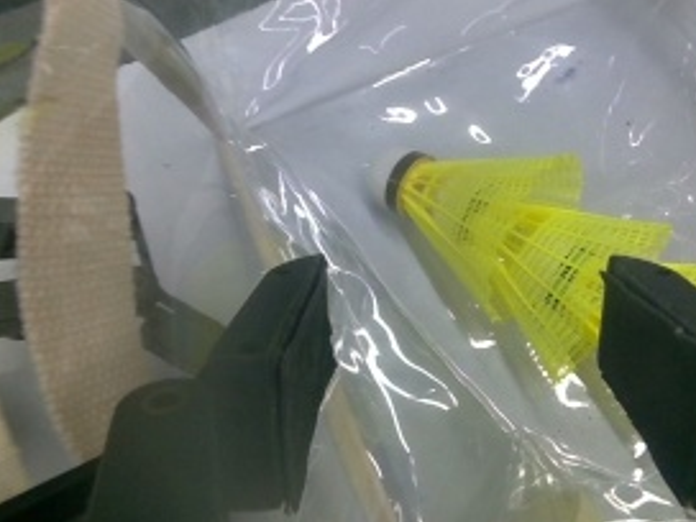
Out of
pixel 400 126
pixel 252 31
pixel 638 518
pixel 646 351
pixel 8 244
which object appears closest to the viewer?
pixel 646 351

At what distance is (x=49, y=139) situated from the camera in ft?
0.334

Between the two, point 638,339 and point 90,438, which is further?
point 90,438

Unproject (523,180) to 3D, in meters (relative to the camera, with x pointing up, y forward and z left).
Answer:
(0.028, 0.186, -0.061)

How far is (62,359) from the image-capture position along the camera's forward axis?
0.108m

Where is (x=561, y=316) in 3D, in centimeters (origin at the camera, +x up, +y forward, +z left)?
(-1.9, 18.0, -7.2)

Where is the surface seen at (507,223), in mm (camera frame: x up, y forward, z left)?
(13, 187, -55)

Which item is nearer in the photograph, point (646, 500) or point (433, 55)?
point (646, 500)

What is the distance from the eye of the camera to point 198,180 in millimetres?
266

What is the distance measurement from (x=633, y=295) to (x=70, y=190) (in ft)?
0.328

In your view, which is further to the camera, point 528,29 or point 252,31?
point 252,31

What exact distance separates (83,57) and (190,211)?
0.155 metres

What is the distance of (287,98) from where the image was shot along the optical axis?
27.3cm

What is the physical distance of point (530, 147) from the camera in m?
0.239

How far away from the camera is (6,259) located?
0.474ft

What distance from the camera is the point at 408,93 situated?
0.854ft

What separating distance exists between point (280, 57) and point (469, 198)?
14.1 cm

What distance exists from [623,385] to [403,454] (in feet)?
0.423

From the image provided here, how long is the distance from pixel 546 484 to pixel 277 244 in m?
0.140

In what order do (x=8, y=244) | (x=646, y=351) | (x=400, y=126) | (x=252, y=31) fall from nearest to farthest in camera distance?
(x=646, y=351), (x=8, y=244), (x=400, y=126), (x=252, y=31)

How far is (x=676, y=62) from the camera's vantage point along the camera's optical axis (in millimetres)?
239

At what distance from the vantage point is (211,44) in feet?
0.966

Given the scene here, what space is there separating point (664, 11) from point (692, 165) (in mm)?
84
